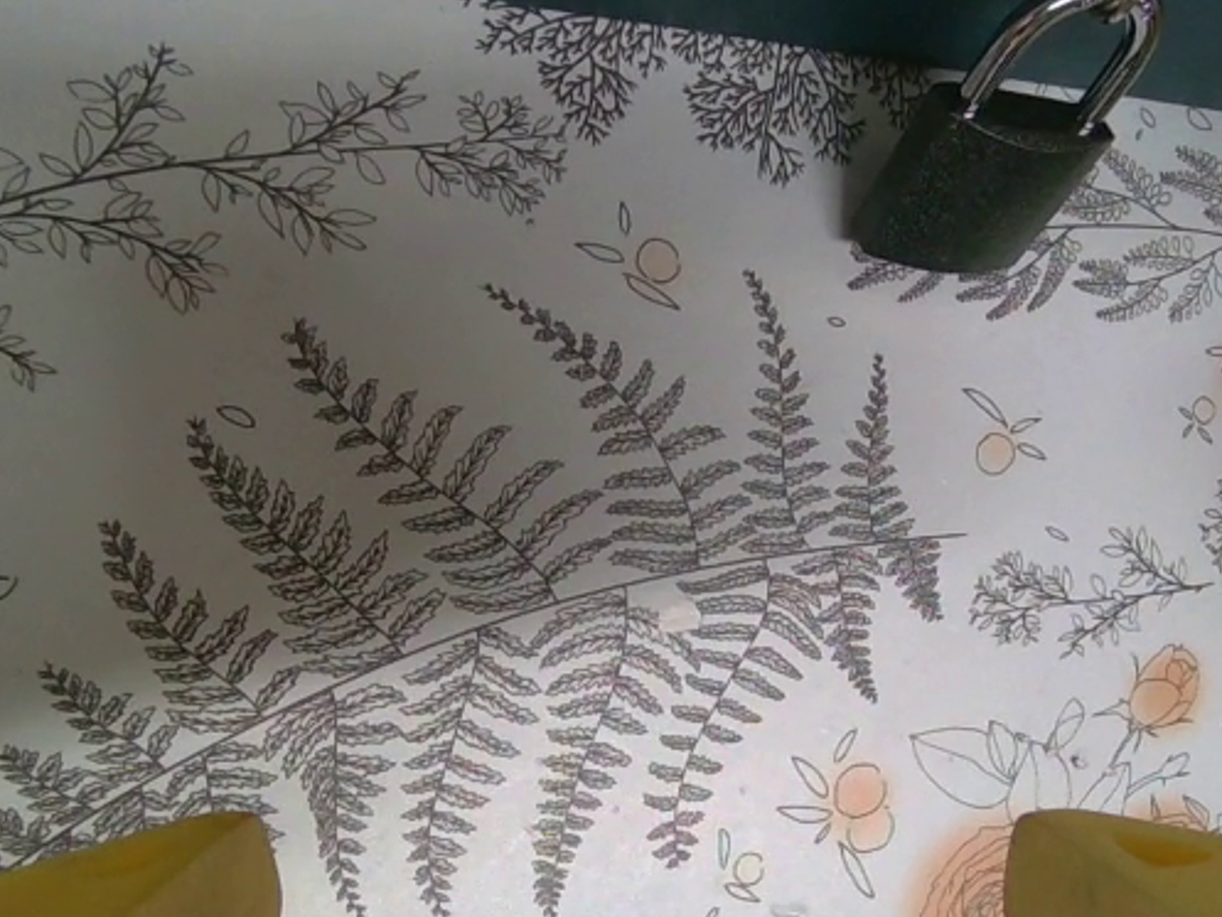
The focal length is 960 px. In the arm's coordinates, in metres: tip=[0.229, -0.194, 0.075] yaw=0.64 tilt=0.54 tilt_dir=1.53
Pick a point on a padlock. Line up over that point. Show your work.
Padlock: at (977, 165)
Going straight down, the gripper lands at: (536, 703)
Error right in the picture ≈ 0.064 m
Error up in the picture ≈ 0.082 m
Picture right, in the arm's axes = (cos(yaw), sin(yaw)) = (cos(0.64), sin(0.64)) = (0.802, 0.597)
Picture up, in the arm's axes = (-sin(yaw), cos(yaw)) = (-0.597, 0.802)
Move = error right · picture right + error up · picture up = 0.064 · (0.802, 0.597) + 0.082 · (-0.597, 0.802) = (0.002, 0.104) m
Goal = tip + move = (0.229, -0.194) + (0.002, 0.104) = (0.231, -0.090) m
Distance to move = √(0.002² + 0.104²) = 0.104 m
Lined up already (within 0.02 m)? 0.104 ≥ 0.02, so no
